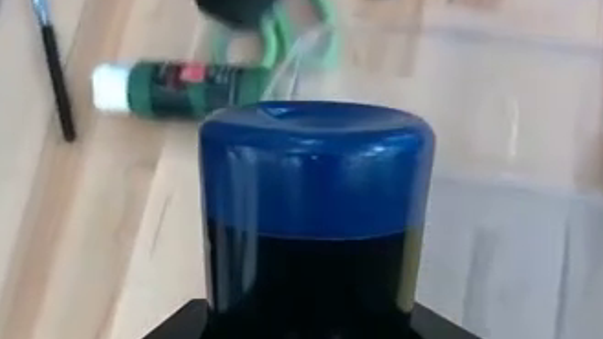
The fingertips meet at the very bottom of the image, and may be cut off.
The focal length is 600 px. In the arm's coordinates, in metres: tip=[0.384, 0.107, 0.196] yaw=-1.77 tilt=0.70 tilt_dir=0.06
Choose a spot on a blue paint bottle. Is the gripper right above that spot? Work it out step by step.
Blue paint bottle: at (310, 272)
Where the gripper would land: (312, 331)
Offset right in the picture: about 0.004 m
Offset up in the picture: about 0.003 m
Picture right, in the arm's axes = (cos(yaw), sin(yaw)) = (cos(-1.77), sin(-1.77)) = (-0.198, -0.980)
Picture up, in the arm's axes = (-sin(yaw), cos(yaw)) = (0.980, -0.198)
Move = offset right * picture right + offset up * picture up = 0.004 * (-0.198, -0.980) + 0.003 * (0.980, -0.198) = (0.002, -0.005) m
Target = tip + move = (0.384, 0.107) + (0.002, -0.005) = (0.386, 0.102) m
Distance to move = sqrt(0.002^2 + (-0.005)^2) = 0.005 m
Lined up (within 0.02 m)? 0.005 < 0.02, so yes
